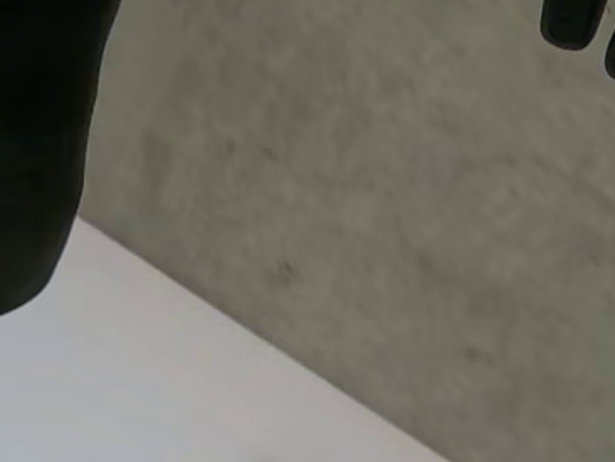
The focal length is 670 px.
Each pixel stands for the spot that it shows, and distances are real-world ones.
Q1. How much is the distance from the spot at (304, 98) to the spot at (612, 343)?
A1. 37.5 cm.

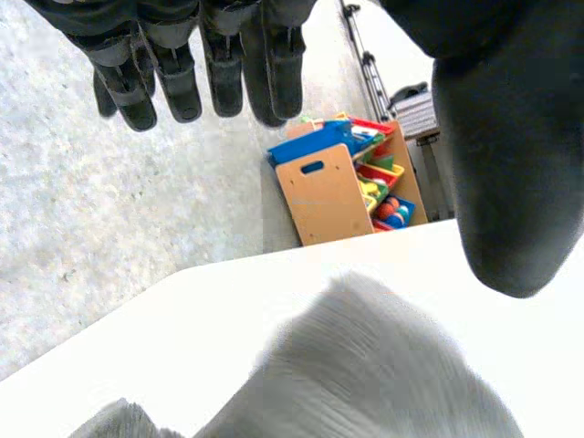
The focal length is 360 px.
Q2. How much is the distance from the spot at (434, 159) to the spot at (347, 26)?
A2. 115.3 cm.

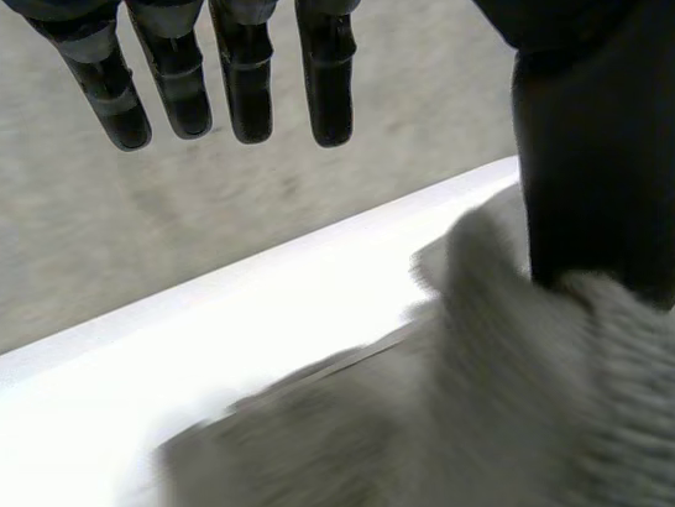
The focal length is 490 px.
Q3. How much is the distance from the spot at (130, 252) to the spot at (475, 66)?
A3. 63.9 cm.

